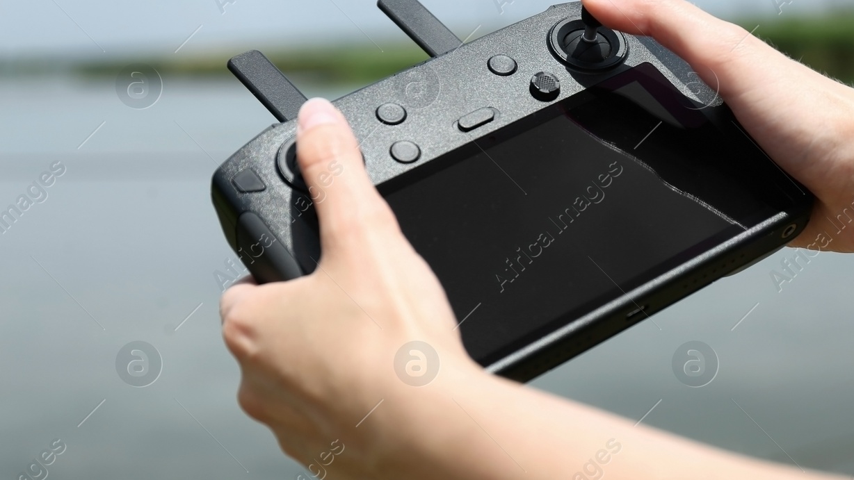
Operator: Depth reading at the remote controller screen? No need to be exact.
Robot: Approx. 36 cm
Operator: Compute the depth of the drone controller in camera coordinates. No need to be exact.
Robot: Approx. 37 cm
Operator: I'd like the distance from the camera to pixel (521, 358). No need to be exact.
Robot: Approx. 33 cm
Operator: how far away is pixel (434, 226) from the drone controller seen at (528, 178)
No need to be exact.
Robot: Approx. 3 cm
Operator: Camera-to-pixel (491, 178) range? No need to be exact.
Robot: Approx. 37 cm
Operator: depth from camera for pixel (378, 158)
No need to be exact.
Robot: Approx. 37 cm
